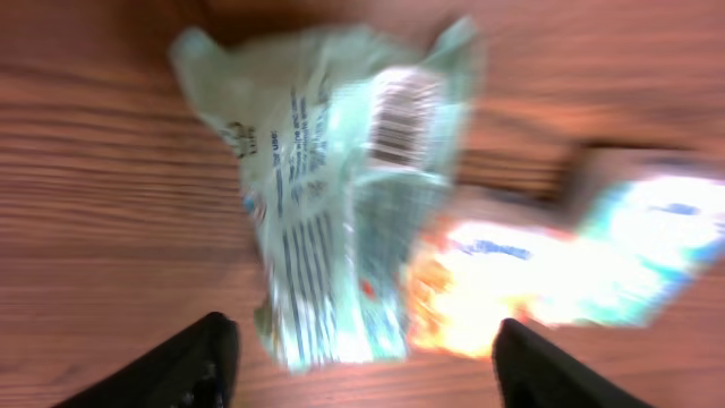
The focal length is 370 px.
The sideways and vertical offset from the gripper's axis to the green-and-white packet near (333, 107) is 0.6 cm to the left and 5.4 cm up.
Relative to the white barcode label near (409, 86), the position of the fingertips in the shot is lower.
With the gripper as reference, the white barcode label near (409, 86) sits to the right.
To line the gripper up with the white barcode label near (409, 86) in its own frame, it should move 1.2 cm to the right and 5.9 cm up.
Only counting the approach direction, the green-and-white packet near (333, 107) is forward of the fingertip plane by 2.0 cm.
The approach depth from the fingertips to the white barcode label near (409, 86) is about 2.2 cm.
